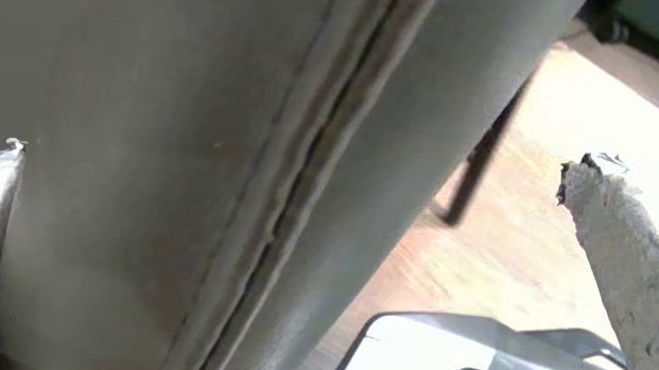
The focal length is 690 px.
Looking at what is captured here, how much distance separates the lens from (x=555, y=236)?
122.0cm

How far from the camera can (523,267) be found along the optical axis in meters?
1.153

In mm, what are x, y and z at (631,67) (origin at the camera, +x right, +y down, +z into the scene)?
(676, -266, 1662)

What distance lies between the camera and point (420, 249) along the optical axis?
112.3 cm

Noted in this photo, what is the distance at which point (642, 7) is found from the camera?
159.7 centimetres

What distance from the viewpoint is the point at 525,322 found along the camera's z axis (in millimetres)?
1076

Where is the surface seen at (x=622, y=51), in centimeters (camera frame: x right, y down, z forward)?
(67.0, -30.9, 170.1)

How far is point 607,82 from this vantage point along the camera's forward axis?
159.5 cm

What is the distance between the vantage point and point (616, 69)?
5.393ft

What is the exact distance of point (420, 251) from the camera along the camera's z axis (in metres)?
1.122

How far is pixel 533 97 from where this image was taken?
4.902ft
